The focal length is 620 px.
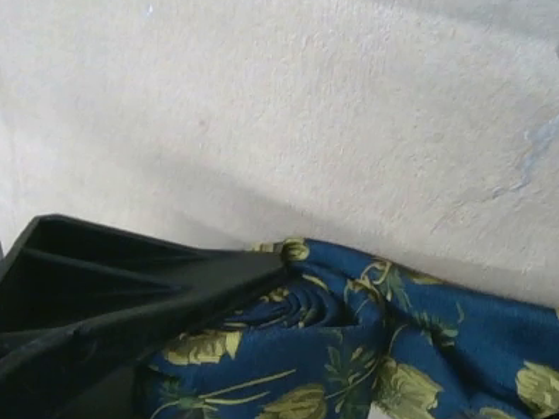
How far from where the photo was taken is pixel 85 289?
0.19m

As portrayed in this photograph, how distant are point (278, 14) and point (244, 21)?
15 millimetres

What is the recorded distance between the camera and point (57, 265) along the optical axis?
189 millimetres

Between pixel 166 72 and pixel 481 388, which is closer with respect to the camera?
pixel 481 388

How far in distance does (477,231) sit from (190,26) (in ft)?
0.40

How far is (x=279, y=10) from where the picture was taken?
191 millimetres

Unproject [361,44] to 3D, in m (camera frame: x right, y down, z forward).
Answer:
(0.023, -0.046, 0.174)

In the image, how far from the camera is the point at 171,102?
0.24 metres

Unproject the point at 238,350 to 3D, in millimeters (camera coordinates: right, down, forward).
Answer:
(-11, 38, 166)

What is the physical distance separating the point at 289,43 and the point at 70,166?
0.548 ft

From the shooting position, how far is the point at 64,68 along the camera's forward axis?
28.8 centimetres

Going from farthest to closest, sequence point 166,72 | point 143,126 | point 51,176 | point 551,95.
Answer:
point 51,176 > point 143,126 > point 166,72 > point 551,95

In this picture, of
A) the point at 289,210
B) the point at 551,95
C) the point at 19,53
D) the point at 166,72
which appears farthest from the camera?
the point at 19,53

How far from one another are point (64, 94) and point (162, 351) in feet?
0.55

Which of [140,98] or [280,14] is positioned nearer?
[280,14]

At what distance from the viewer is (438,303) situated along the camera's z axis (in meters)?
0.17

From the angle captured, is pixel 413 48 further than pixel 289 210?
No

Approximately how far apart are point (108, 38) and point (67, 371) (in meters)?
0.15

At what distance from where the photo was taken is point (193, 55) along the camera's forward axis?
0.738 ft

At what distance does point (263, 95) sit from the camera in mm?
207

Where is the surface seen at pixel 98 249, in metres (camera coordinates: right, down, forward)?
(-0.058, 0.013, 0.203)

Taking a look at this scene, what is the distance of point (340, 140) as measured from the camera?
0.623 feet

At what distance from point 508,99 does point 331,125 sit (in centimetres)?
5.8
